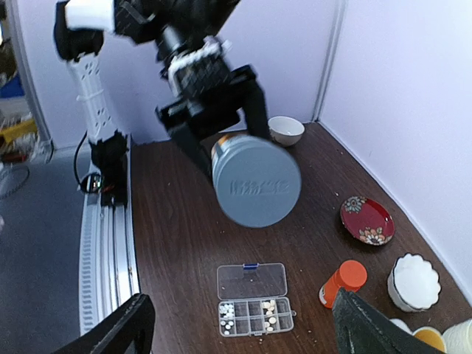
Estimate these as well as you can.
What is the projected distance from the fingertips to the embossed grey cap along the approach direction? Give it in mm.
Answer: 71 mm
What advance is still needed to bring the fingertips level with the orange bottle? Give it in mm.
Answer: 197 mm
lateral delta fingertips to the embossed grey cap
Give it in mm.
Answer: 8 mm right
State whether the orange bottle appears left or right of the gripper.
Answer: right
